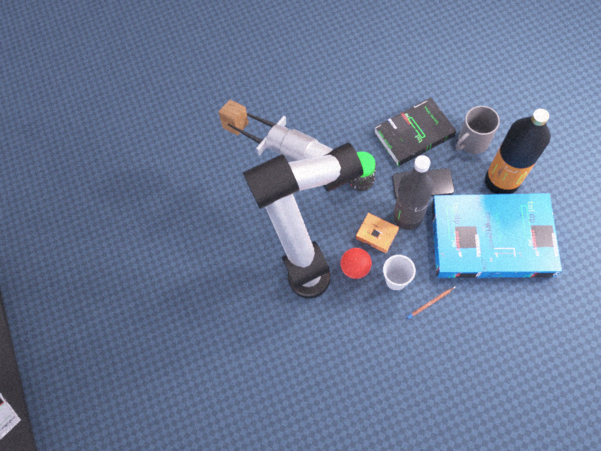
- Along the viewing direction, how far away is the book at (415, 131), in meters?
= 1.4
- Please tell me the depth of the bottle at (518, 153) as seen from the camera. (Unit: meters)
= 1.2
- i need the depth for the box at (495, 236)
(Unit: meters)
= 1.3
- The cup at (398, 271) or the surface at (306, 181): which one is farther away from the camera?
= cup at (398, 271)
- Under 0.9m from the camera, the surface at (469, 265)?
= no
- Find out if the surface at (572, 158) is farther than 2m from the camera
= no
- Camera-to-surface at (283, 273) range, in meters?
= 1.4
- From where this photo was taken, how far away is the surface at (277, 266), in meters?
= 1.4
